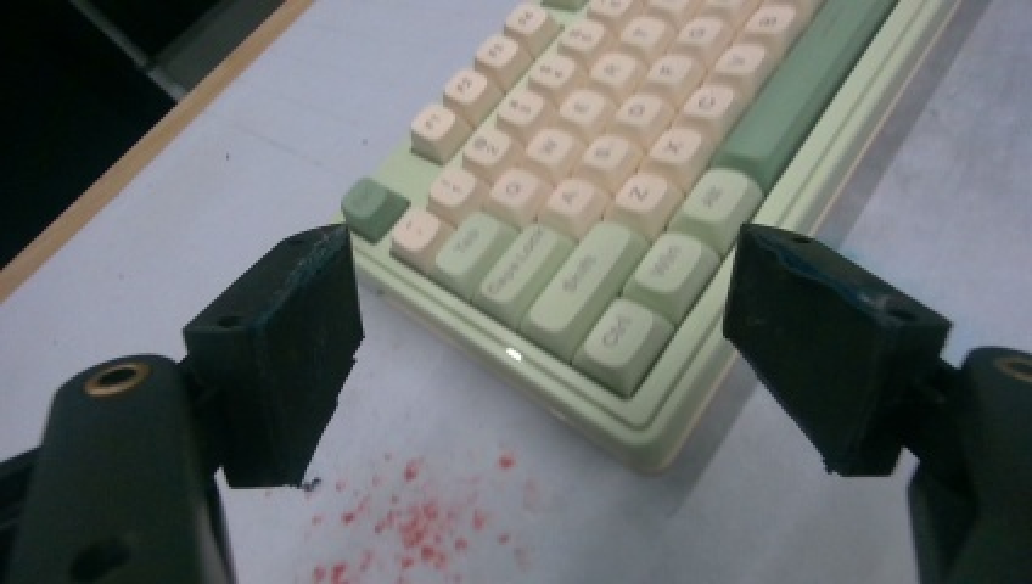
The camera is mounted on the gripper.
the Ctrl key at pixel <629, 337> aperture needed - 17 millimetres
